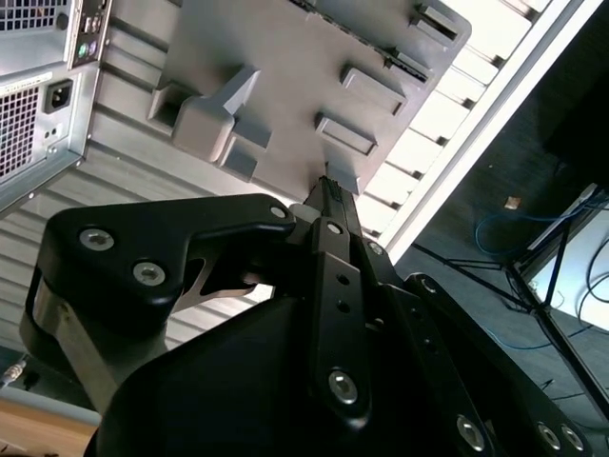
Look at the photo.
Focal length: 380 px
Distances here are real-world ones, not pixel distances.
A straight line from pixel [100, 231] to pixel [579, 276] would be 158.5 cm long.
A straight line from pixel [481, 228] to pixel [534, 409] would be 142.1 cm long.
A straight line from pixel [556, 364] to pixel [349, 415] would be 213.0 cm long.
